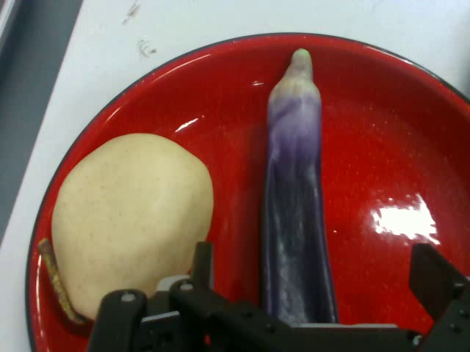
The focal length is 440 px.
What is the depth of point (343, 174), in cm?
25.4
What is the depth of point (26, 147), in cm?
29.0
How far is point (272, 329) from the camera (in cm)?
10.6
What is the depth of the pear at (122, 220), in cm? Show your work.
Real span ~ 8.1 cm
Edges: (53, 250), (212, 182)
Span in pixels = sqrt((212 - 53)**2 + (250 - 182)**2) = 173 px
Distance from the camera = focal length * real span / span in pixels = 440 * 8.1 / 173 = 20.6 cm
